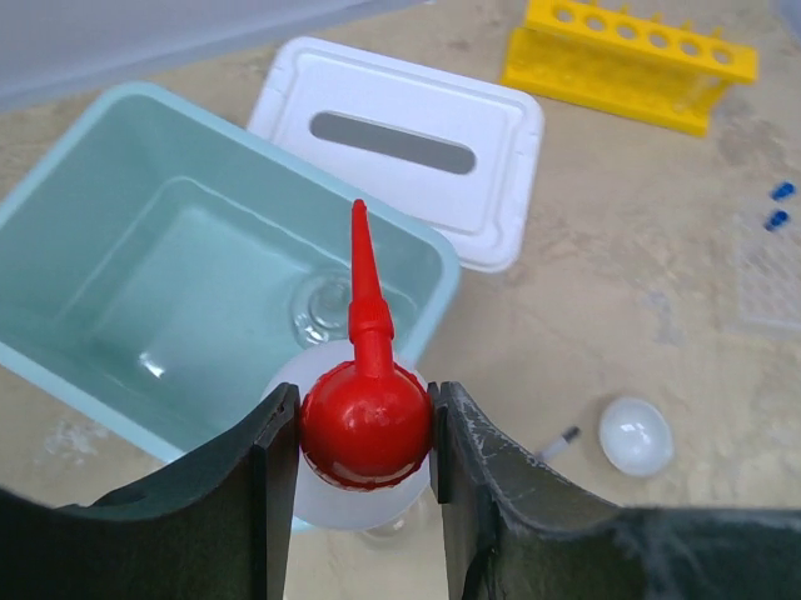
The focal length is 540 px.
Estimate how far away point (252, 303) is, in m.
0.49
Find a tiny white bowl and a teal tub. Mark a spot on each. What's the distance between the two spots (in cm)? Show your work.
Tiny white bowl: at (633, 428), depth ≈ 47.1 cm
Teal tub: at (118, 284), depth ≈ 47.7 cm
Difference in the image plane ≈ 47.4 cm
Depth difference = 47.7 − 47.1 = 0.6 cm
Total distance = √(difference in the image plane² + depth difference²) = √(47.4² + 0.6²) = 47.4 cm
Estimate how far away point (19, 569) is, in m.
0.04
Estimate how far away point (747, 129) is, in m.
0.60
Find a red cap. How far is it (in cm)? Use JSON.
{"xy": [364, 413], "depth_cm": 11.7}
